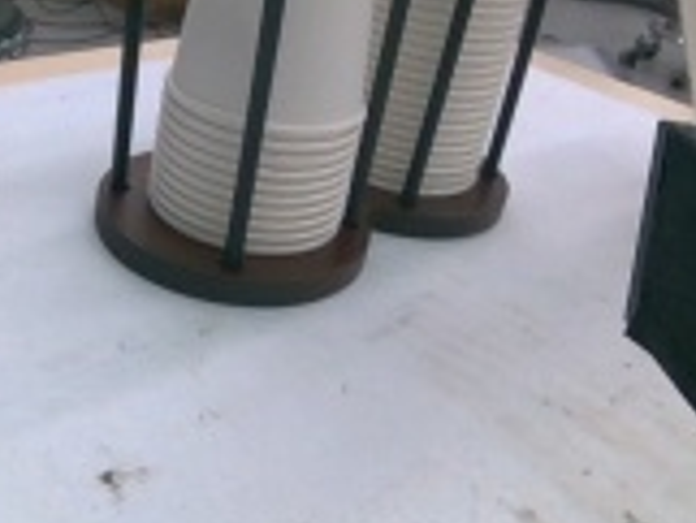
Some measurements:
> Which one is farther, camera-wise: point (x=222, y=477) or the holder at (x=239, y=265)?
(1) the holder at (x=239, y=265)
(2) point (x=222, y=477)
(1)
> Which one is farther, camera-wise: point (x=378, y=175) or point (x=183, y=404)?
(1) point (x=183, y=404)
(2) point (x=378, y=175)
(2)
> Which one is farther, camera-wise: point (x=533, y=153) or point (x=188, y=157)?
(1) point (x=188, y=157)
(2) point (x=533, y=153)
(2)
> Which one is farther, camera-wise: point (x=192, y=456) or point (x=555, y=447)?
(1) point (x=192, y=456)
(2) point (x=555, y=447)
(2)
